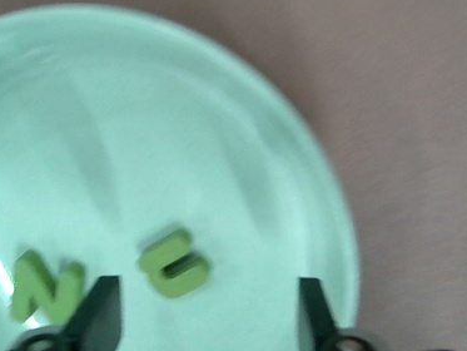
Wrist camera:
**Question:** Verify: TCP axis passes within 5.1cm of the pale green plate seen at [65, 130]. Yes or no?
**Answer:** No

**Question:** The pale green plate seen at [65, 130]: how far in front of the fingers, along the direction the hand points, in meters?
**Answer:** 0.037

